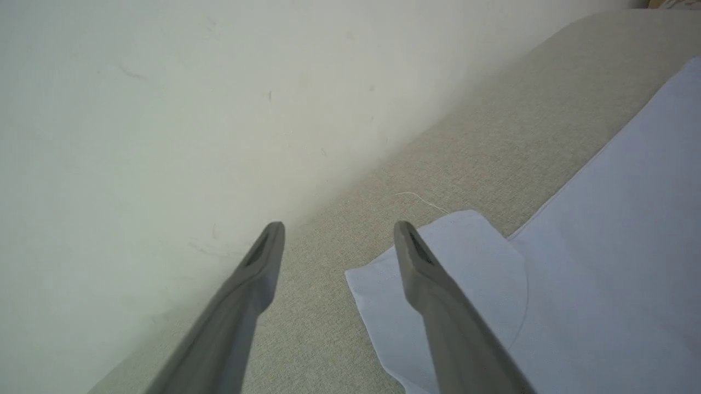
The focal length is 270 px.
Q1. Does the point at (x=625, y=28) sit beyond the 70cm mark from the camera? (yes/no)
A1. no

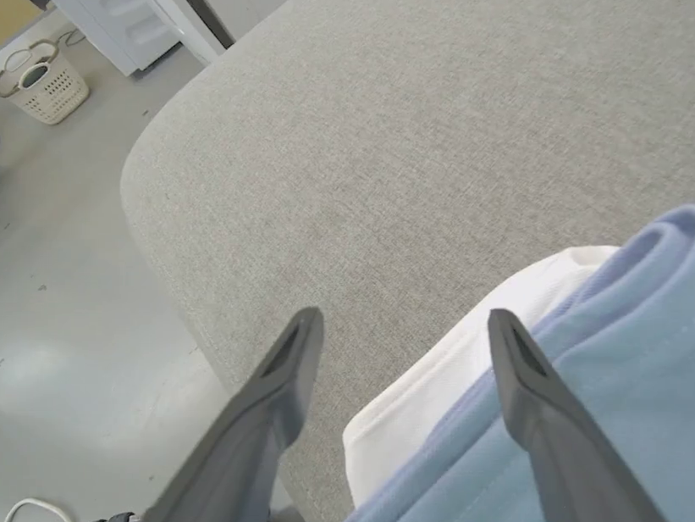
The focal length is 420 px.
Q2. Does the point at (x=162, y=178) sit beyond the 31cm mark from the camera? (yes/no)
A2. yes

